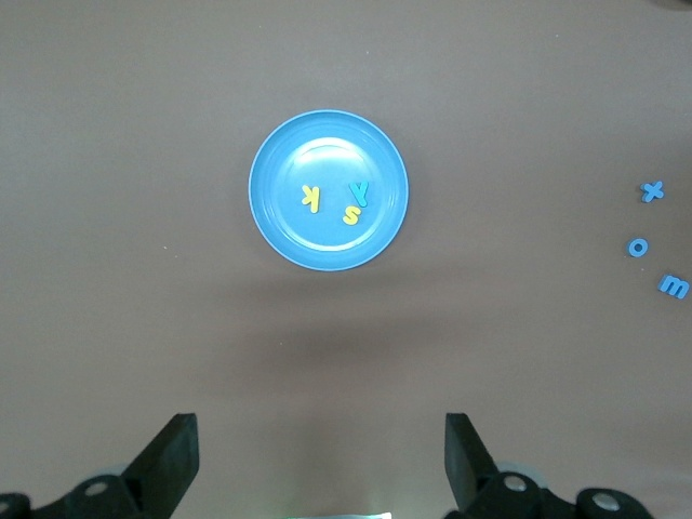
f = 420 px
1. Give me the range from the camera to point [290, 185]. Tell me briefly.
Close to 53.4 cm.
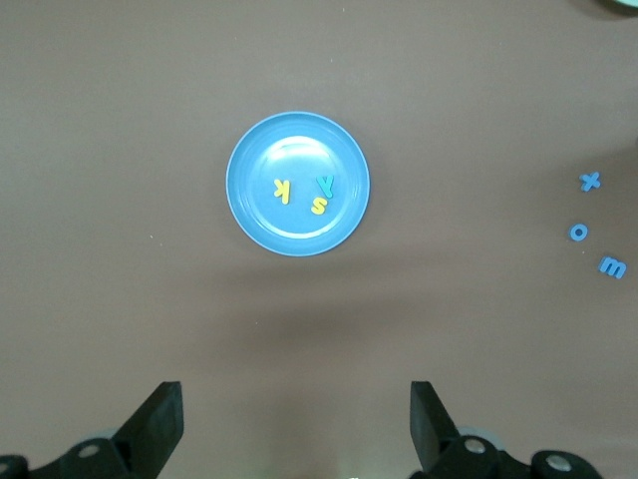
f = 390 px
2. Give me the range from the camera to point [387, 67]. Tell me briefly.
Close to 52.8 cm.
